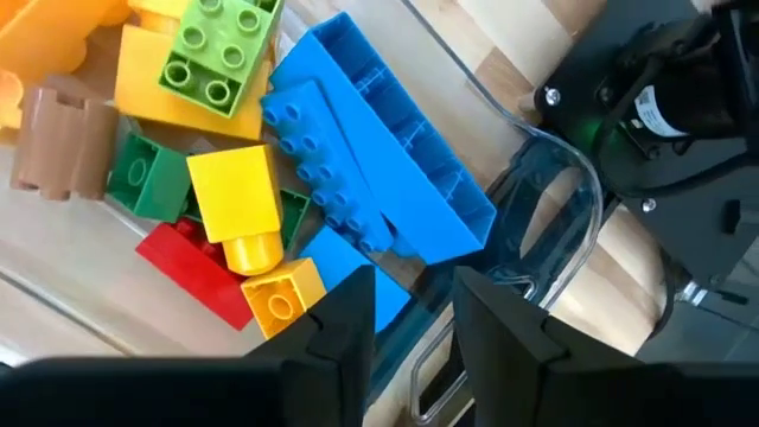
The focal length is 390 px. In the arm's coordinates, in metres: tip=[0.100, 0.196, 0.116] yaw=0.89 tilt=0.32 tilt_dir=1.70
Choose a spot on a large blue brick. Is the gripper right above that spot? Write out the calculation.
Large blue brick: pixel (380, 195)
Going straight down, the gripper lands at: (359, 230)
Gap right in the picture ≈ 0.008 m
Gap up in the picture ≈ 0.018 m
Picture right, in the arm's axes = (cos(yaw), sin(yaw)) = (cos(0.89), sin(0.89)) = (0.629, 0.777)
Picture up, in the arm's axes = (-sin(yaw), cos(yaw)) = (-0.777, 0.629)
Move = gap right * picture right + gap up * picture up = 0.008 * (0.629, 0.777) + 0.018 * (-0.777, 0.629) = (-0.009, 0.018) m
New position = tip + move = (0.100, 0.196) + (-0.009, 0.018) = (0.091, 0.214) m
Length of the move = sqrt((-0.009)^2 + 0.018^2) = 0.02012 m
Lined up (within 0.02 m)? 0.02012 >= 0.02, so no
